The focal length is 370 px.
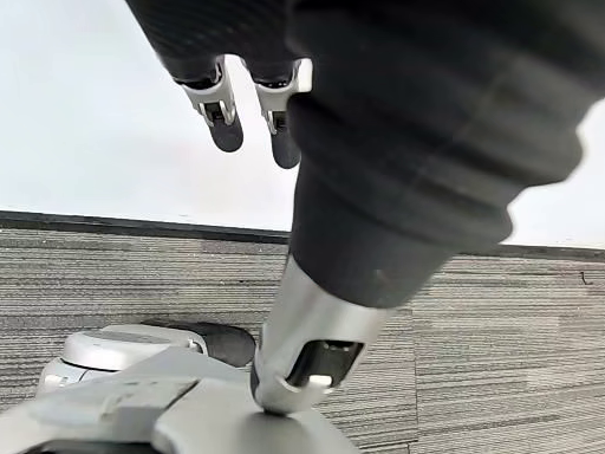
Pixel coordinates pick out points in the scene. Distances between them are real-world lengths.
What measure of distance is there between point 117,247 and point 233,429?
54.4 centimetres

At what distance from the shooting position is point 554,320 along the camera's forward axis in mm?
797

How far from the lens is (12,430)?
0.291 ft

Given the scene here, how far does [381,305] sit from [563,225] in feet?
2.240

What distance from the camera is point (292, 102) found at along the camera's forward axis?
0.067 metres

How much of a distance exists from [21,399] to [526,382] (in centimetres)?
88.3

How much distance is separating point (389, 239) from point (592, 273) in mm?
1046

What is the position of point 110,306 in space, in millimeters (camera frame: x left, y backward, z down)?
(283, -551, 119)

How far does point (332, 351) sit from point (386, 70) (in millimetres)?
57

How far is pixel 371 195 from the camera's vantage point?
0.059 metres

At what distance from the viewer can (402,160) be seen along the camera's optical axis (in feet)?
0.182

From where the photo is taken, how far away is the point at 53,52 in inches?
11.54

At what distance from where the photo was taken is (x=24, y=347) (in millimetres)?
513

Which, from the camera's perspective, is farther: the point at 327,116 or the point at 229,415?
the point at 229,415

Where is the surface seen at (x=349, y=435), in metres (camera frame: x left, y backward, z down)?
(-0.080, -0.611, 0.356)

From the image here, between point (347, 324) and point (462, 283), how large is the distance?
2.442ft

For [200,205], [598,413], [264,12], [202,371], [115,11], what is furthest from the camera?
[598,413]

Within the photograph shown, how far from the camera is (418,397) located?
2.179 feet

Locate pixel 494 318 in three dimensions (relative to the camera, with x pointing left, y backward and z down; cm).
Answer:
(-39.7, -75.0, 19.0)

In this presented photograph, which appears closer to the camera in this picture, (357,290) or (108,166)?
(357,290)

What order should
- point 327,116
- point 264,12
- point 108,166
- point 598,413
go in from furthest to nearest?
point 598,413, point 108,166, point 264,12, point 327,116

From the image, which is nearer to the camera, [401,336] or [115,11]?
[115,11]

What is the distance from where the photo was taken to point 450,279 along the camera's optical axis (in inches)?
29.02
